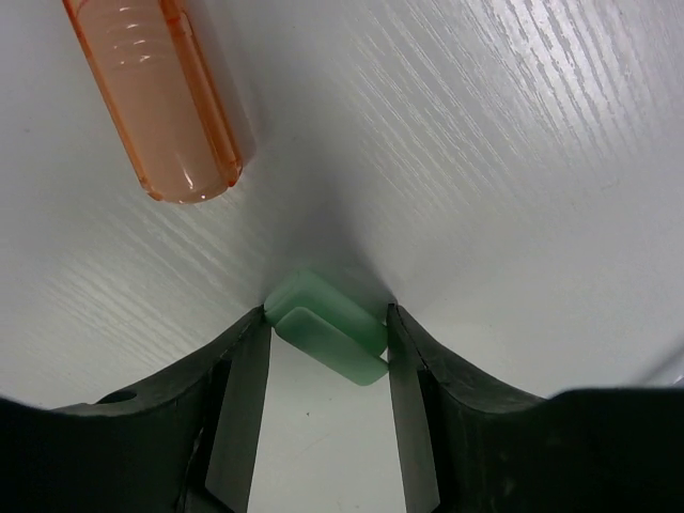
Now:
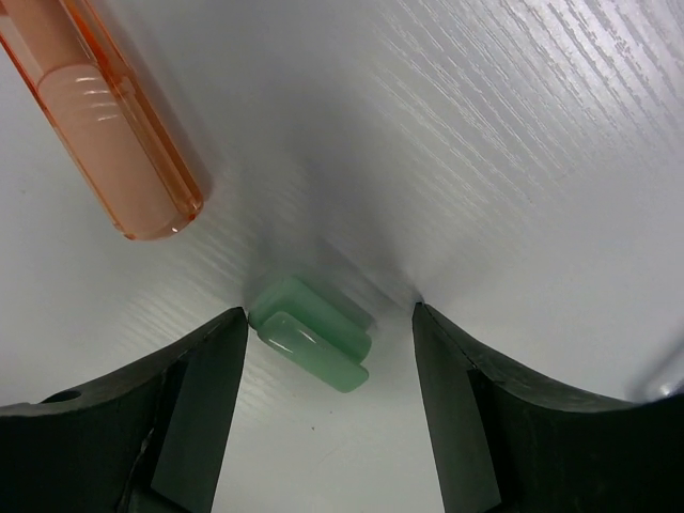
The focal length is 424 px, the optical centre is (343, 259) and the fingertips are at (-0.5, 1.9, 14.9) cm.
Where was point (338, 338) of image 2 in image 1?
[360, 332]
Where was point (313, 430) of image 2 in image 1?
[308, 416]
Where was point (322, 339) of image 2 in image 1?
[343, 334]
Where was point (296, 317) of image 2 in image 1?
[316, 313]
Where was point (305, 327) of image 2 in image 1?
[325, 322]
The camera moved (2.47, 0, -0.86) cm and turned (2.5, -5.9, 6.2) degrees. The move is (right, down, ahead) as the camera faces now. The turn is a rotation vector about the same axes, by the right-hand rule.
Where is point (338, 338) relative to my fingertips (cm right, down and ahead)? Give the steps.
In image 1: (360, 332)
Lens distortion: small
With the camera's turn undone = (360, 332) rotated by (-2.5, 5.9, -6.2) degrees = (413, 347)
Shift in x = 413 − 338 = 75 px
Pixels from centre = 413 − 343 = 70 px
Depth = (focal length × move right − pixels from centre × move ahead) / shift = (424 × 2.47 − 70 × (-0.86)) / 75 = (1047.28 − (-60.2)) / 75 = 1107.48 / 75 = 14.8 cm
Right of the camera = (x − centre x) × depth / focal length = (338 − 343) × 14.8 / 424 = -0.2 cm
Down from the camera = (y − centre y) × depth / focal length = (338 − 259) × 14.8 / 424 = 2.8 cm
From the fingertips = (right, down, depth) − fingertips = (-0.2, 2.8, 14.8) − (-0.5, 1.9, 14.9) = (0.3, 0.9, -0.1) cm
If I closed now, would that point be between the fingertips? yes
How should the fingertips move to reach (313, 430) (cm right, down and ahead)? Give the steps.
In image 1: (308, 416)
Lens distortion: small
With the camera's turn undone = (308, 416) rotated by (-2.5, 5.9, -6.2) degrees = (370, 438)
Shift in x = 370 − 313 = 57 px
Pixels from centre = 370 − 343 = 27 px
Depth = (focal length × move right − pixels from centre × move ahead) / shift = (424 × 2.47 − 27 × (-0.86)) / 57 = (1047.28 − (-23.22)) / 57 = 1070.5 / 57 = 18.8 cm
Right of the camera = (x − centre x) × depth / focal length = (313 − 343) × 18.8 / 424 = -1.3 cm
Down from the camera = (y − centre y) × depth / focal length = (430 − 259) × 18.8 / 424 = 7.6 cm
From the fingertips = (right, down, depth) − fingertips = (-1.3, 7.6, 18.8) − (-0.5, 1.9, 14.9) = (-0.8, 5.7, 3.9) cm
If I closed now, would that point be between the fingertips? no
